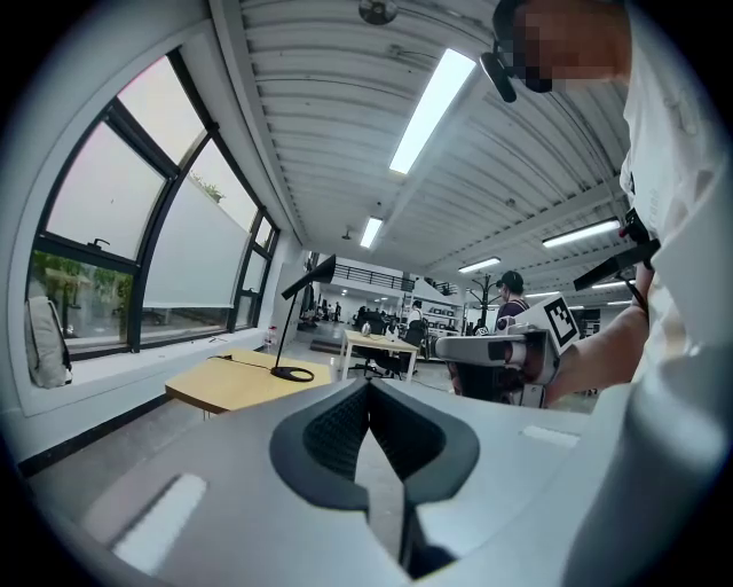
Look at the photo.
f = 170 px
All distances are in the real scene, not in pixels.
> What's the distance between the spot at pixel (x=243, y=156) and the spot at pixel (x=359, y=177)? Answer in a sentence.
Taking depth into account, the spot at pixel (x=243, y=156) and the spot at pixel (x=359, y=177) are 4.9 feet apart.
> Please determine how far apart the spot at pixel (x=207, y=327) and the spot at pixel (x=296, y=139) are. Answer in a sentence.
The distance from the spot at pixel (x=207, y=327) to the spot at pixel (x=296, y=139) is 8.8 feet.
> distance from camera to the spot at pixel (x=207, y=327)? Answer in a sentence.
From where the picture was taken, the spot at pixel (x=207, y=327) is about 6.1 feet away.
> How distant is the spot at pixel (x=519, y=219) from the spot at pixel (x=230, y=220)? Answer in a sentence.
The direct distance between the spot at pixel (x=230, y=220) and the spot at pixel (x=519, y=219) works out to 13.9 feet.
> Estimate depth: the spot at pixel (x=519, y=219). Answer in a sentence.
The range from the camera to the spot at pixel (x=519, y=219) is 6.7 feet.
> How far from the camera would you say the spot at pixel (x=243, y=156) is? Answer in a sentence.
The spot at pixel (x=243, y=156) appears at a camera distance of 4.8 feet.
